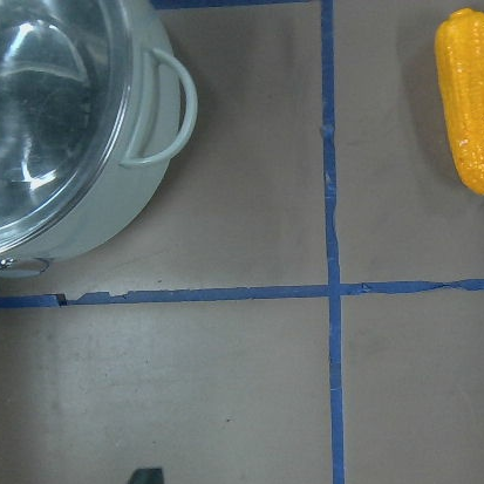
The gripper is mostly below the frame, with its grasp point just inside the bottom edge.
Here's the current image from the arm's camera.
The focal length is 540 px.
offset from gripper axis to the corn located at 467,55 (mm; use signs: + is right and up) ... 121, 202
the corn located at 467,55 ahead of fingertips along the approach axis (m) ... 0.259
